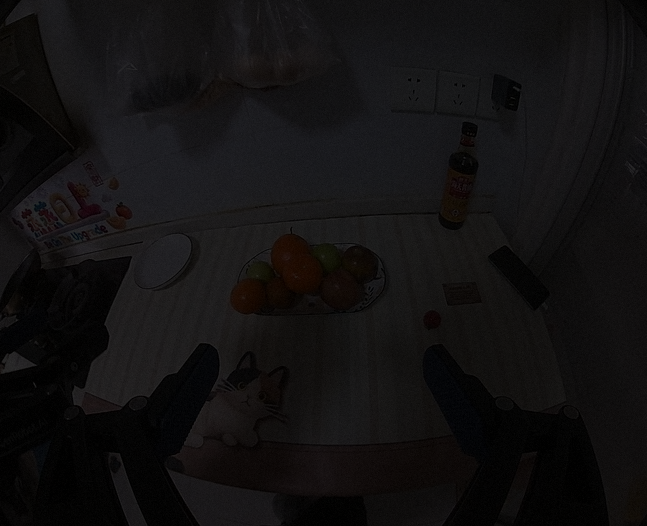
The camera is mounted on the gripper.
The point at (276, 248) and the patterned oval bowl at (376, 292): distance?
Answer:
Approx. 194 mm.
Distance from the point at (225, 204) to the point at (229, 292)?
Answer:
Approx. 225 mm.
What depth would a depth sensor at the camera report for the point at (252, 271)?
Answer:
Approx. 478 mm.
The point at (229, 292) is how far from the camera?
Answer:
Approx. 525 mm.
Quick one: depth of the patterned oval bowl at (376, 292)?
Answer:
Approx. 461 mm.
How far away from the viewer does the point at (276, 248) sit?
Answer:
Approx. 482 mm.
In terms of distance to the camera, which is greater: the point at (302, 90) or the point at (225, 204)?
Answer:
The point at (225, 204).
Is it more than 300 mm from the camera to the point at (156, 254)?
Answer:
Yep.
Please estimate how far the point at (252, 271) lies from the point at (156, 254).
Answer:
Approx. 338 mm.
